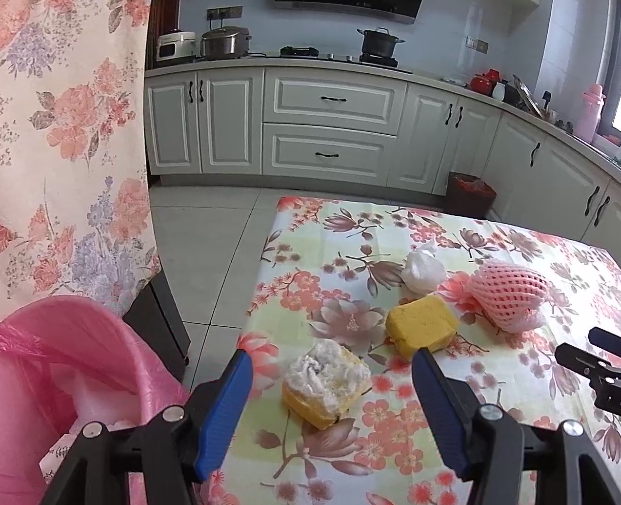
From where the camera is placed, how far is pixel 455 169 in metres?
1.60

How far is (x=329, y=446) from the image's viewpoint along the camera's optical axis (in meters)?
0.20

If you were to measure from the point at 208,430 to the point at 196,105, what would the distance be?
5.747 feet

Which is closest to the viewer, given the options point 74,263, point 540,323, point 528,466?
point 528,466

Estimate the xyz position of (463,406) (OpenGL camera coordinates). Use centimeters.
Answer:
(4.5, -4.5, -7.3)

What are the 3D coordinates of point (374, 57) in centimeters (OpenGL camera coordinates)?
(34.1, 113.8, -145.0)

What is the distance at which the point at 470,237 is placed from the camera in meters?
0.44

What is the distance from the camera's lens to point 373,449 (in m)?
0.20

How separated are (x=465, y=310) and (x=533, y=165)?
125.8cm

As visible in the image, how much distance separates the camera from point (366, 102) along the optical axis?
142.7cm

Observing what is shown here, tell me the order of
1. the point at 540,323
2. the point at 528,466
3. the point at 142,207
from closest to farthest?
the point at 528,466, the point at 540,323, the point at 142,207

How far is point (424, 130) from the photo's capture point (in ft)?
4.86

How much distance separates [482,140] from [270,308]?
67.17 inches

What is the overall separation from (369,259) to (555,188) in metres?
1.15

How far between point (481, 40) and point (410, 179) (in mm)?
1261

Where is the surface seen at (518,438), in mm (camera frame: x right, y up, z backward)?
(54, -47, -53)

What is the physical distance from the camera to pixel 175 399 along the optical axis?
0.709 feet

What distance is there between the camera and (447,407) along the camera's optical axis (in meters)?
0.07

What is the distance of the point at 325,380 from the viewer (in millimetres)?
220

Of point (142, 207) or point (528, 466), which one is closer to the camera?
point (528, 466)

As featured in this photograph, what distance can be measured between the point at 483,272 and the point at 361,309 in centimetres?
14.8

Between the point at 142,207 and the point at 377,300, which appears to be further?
the point at 142,207

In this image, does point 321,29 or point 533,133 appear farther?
point 321,29
